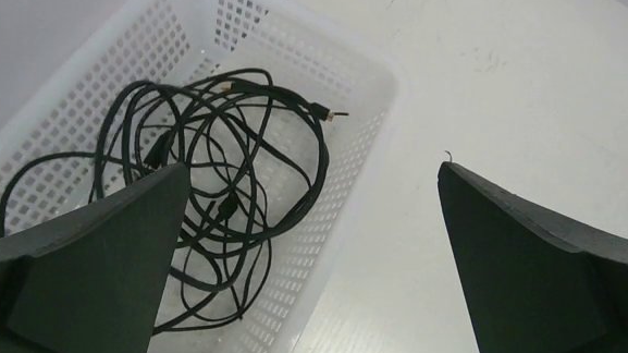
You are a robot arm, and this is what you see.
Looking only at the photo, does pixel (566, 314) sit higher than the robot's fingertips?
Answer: No.
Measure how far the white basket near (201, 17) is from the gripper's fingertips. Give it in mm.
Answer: About 357 mm.
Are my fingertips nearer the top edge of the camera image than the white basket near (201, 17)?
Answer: No.
